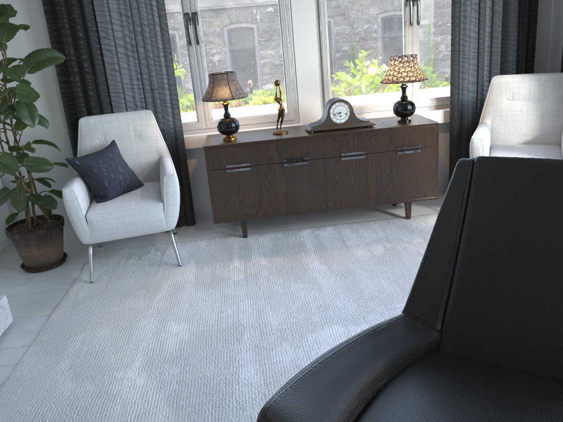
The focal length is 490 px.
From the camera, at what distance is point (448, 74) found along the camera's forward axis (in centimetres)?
333

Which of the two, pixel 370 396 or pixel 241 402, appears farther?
pixel 241 402

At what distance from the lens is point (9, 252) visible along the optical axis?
3.16m

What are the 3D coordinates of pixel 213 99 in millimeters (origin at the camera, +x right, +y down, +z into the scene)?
(-388, -521, 2765)

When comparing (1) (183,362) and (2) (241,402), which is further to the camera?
(1) (183,362)

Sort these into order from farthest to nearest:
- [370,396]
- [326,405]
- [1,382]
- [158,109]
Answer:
[158,109]
[1,382]
[370,396]
[326,405]

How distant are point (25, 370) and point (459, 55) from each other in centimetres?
295

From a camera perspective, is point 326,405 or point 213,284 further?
point 213,284

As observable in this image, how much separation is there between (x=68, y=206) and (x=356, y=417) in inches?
76.4

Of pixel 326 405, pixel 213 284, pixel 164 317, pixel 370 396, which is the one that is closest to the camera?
pixel 326 405

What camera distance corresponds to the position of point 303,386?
1.05 m

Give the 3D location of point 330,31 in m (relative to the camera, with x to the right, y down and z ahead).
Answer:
(0.32, -1.05, 3.19)

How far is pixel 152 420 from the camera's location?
1.59 m

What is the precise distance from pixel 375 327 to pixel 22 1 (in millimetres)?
2913

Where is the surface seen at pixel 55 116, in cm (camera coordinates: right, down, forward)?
(-147, -49, 317)

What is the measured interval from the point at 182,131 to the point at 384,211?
143 centimetres

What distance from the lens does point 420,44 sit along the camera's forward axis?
326 centimetres

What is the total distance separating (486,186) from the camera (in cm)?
124

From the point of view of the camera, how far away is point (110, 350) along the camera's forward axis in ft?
6.52

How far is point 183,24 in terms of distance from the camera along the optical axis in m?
3.10

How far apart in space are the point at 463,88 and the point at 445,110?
0.18 metres

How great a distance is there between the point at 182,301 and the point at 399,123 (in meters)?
1.64

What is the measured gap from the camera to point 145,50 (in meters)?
2.98
